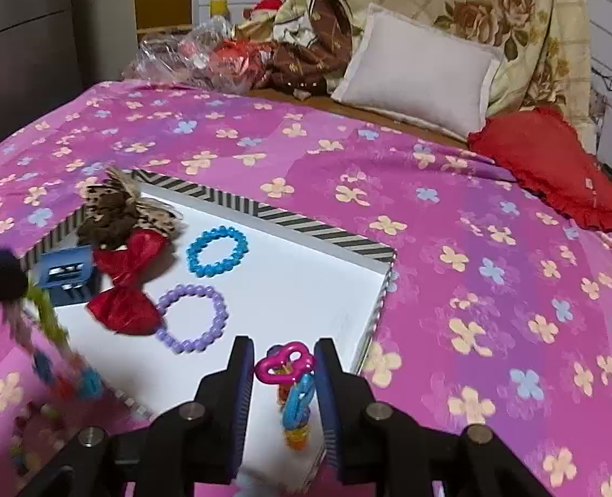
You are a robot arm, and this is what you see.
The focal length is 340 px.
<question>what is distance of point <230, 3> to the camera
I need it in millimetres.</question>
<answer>988 mm.</answer>
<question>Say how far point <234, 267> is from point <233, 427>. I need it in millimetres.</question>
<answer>252 mm.</answer>
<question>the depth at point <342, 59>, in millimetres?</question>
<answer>834 mm.</answer>
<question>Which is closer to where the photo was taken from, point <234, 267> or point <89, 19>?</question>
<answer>Point <234, 267>.</answer>
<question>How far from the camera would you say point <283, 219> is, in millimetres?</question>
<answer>339 mm.</answer>
